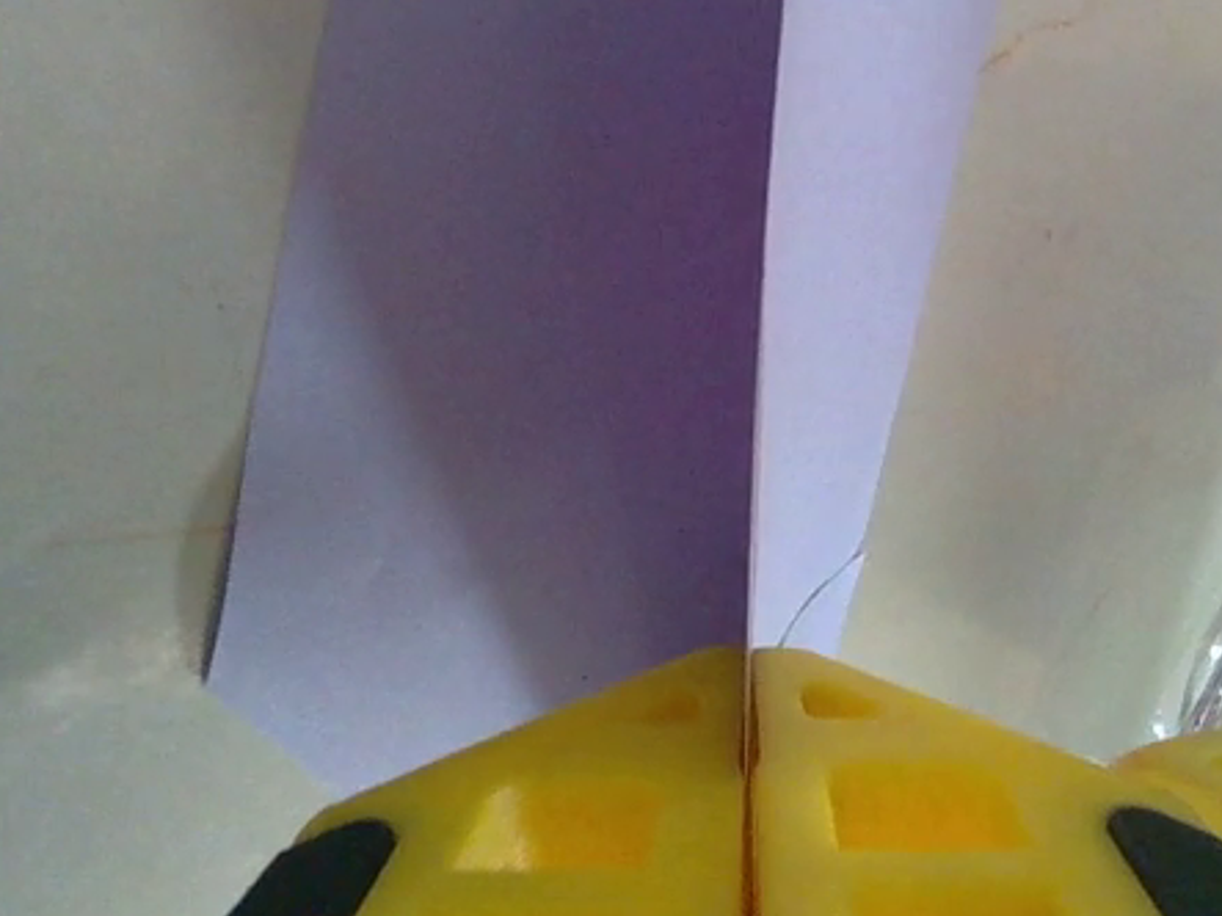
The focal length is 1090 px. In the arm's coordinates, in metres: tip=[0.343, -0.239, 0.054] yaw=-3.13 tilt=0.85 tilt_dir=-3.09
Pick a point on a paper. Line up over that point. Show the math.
Paper: pixel (884, 136)
Spot straight below the gripper: (495, 539)
Offset right in the image ≈ 0.064 m
Offset up in the image ≈ 0.031 m
Image right, in the arm's axes = (cos(yaw), sin(yaw)) = (cos(-3.13), sin(-3.13)) = (-1.000, -0.012)
Image up, in the arm's axes = (-sin(yaw), cos(yaw)) = (0.012, -1.000)
Move = offset right × image right + offset up × image up = 0.064 × (-1.000, -0.012) + 0.031 × (0.012, -1.000) = (-0.064, -0.032) m
New position = tip + move = (0.343, -0.239) + (-0.064, -0.032) = (0.279, -0.271) m
Distance to move = √((-0.064)² + (-0.032)²) = 0.072 m
Lined up before the move (within 0.02 m)? 0.072 ≥ 0.02, so no
